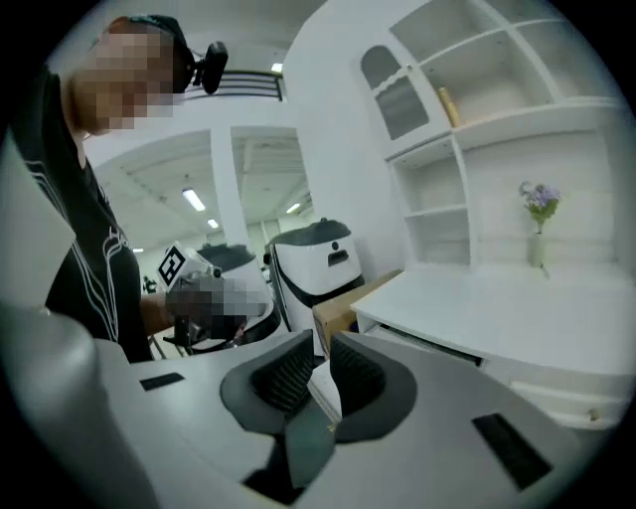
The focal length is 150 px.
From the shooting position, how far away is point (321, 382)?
1.283ft

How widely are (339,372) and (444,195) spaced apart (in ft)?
3.000

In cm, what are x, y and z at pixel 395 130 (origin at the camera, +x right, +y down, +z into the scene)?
(33.4, -54.4, 49.2)

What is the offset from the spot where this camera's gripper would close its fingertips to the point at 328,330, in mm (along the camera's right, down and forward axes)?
(50, 256, 472)

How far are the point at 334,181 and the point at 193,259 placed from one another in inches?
55.32

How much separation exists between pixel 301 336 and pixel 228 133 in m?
2.094

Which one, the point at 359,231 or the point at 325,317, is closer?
the point at 325,317

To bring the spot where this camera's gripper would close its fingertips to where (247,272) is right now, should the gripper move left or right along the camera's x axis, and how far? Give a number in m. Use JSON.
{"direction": "left", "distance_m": 0.338}

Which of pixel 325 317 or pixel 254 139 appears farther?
pixel 254 139

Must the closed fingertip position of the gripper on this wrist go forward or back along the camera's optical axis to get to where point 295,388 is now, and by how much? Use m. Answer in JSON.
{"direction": "back", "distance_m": 0.031}

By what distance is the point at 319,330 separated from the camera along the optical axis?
0.695 m

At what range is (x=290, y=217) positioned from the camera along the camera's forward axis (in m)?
4.726

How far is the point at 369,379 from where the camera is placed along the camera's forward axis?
0.062 metres

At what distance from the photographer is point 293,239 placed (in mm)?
912

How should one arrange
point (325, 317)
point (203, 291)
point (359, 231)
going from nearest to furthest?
point (203, 291), point (325, 317), point (359, 231)

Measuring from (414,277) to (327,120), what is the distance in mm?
1551

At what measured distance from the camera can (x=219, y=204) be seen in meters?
1.284

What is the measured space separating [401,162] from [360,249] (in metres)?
0.805

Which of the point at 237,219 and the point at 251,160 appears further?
the point at 251,160

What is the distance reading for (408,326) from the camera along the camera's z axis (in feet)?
1.022

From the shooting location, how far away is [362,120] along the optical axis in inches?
34.22

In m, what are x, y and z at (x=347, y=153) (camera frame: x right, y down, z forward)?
(0.249, -0.867, 1.107)

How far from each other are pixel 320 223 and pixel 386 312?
26.77 inches

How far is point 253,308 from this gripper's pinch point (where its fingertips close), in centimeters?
11.7

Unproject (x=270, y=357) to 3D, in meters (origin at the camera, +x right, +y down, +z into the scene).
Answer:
(-0.023, 0.050, 0.064)

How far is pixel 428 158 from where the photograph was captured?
1.770 ft

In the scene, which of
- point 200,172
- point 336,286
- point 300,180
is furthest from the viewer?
point 300,180
